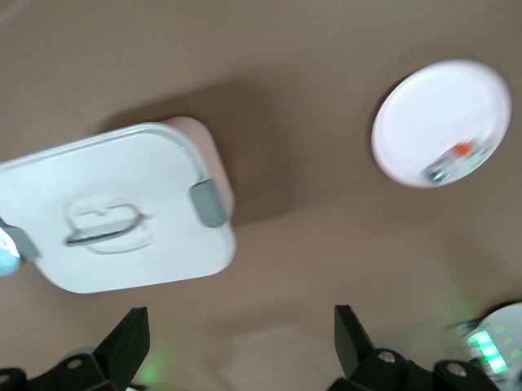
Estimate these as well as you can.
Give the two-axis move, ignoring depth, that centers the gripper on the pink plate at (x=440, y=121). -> 281 mm to the right, 136 mm up
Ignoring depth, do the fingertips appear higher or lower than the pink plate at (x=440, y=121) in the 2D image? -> Lower
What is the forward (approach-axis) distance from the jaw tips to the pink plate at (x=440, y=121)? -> 321 mm
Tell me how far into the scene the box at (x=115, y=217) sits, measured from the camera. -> 439 mm
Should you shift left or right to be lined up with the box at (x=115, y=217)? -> Left
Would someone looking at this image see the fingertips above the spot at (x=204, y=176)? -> No
